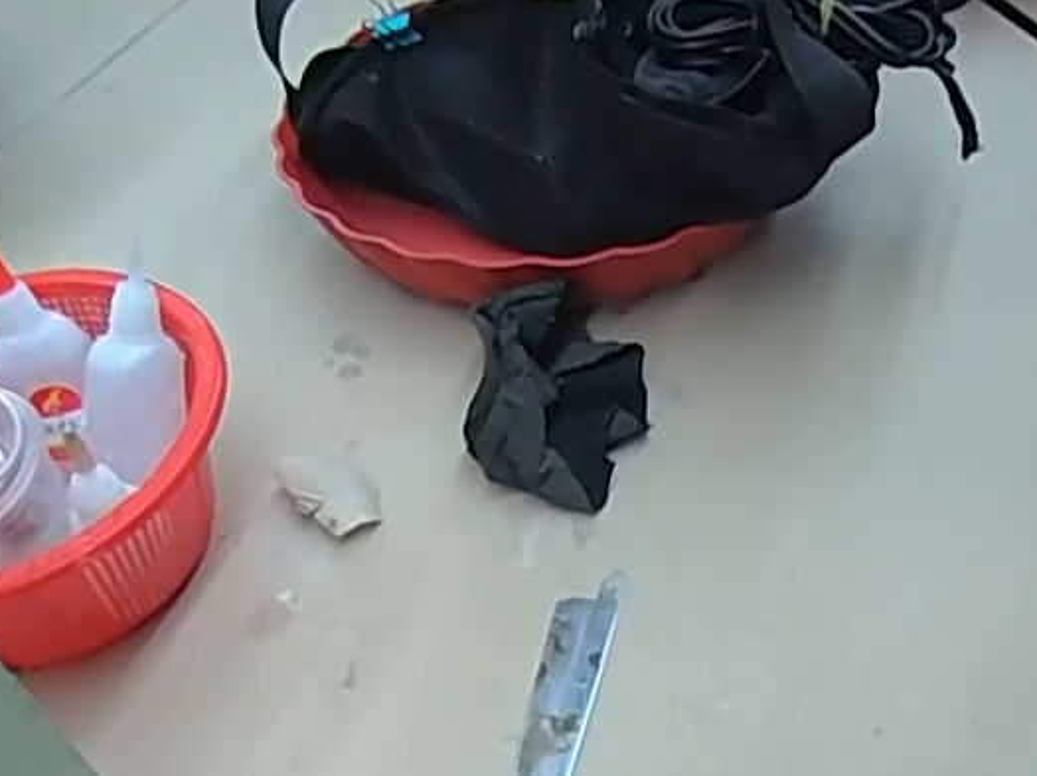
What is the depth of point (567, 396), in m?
0.408
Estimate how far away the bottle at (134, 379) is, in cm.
40.6
